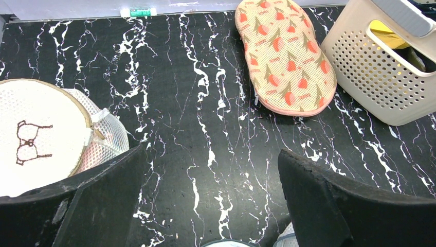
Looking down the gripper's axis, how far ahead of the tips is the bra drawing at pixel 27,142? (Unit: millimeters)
76 mm.
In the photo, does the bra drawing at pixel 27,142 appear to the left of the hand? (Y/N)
Y.
